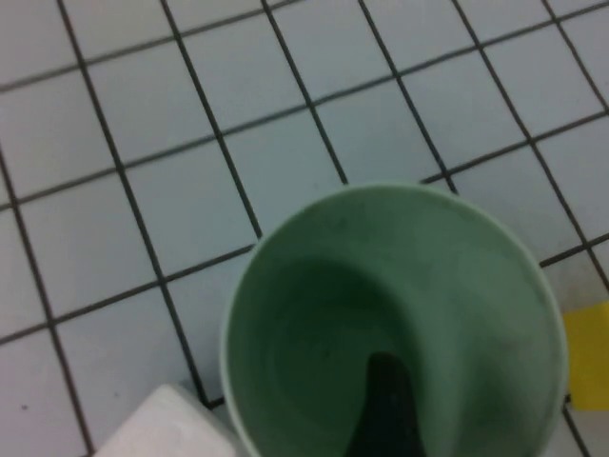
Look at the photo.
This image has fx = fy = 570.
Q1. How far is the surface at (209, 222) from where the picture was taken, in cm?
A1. The surface at (209, 222) sits about 22.6 cm away.

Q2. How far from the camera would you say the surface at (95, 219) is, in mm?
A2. Roughly 223 mm from the viewpoint.

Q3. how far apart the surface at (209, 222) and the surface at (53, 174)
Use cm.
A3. Roughly 6.4 cm in a straight line.

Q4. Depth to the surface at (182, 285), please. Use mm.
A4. 223 mm.

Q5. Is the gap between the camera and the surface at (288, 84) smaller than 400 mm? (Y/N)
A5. Y.

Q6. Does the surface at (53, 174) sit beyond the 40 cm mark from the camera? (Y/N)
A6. N.

